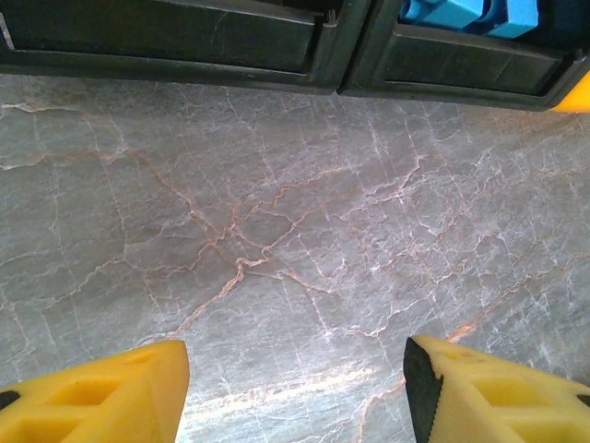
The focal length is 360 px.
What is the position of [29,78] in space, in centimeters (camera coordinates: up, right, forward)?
(5.2, -9.5, 13.0)

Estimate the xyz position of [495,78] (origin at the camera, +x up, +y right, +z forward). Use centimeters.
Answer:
(6.2, 8.9, 15.6)

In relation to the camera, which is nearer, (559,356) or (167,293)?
(167,293)

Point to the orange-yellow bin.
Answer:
(578, 92)

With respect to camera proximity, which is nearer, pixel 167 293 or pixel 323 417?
pixel 167 293

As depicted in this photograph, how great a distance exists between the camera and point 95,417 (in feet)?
0.19

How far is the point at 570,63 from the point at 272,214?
14.8 centimetres

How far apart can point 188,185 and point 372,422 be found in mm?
144

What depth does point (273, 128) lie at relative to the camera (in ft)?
0.53

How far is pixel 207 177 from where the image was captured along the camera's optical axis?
15.2 cm

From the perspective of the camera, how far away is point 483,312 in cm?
20.3

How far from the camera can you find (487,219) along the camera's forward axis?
20.5 cm

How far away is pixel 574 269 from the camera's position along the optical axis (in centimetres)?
23.0

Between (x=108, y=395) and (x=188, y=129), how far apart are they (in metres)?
0.11

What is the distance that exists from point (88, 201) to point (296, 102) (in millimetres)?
96

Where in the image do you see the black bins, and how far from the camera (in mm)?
(185, 41), 114 mm

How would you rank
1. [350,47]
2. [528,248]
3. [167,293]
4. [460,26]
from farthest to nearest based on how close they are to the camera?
[528,248], [460,26], [167,293], [350,47]

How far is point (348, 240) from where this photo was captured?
17.4 cm

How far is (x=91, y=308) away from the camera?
137 millimetres
